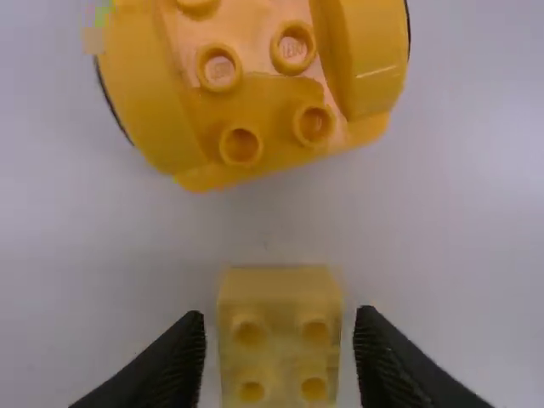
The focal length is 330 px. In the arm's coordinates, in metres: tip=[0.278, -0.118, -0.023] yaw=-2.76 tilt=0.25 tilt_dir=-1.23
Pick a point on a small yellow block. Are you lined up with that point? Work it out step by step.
Small yellow block: pixel (279, 293)
Going straight down, the gripper lands at: (280, 327)
Error right in the image ≈ 0.000 m
Error up in the image ≈ 0.014 m
Image right, in the arm's axes = (cos(yaw), sin(yaw)) = (cos(-2.76), sin(-2.76)) = (-0.928, -0.372)
Image up, in the arm's axes = (-sin(yaw), cos(yaw)) = (0.372, -0.928)
Move = error right × image right + error up × image up = 0.000 × (-0.928, -0.372) + 0.014 × (0.372, -0.928) = (0.005, -0.013) m
Target = tip + move = (0.278, -0.118) + (0.005, -0.013) = (0.283, -0.131) m
Distance to move = √(0.005² + (-0.013)²) = 0.014 m
Lined up (within 0.02 m)? 0.014 < 0.02, so yes
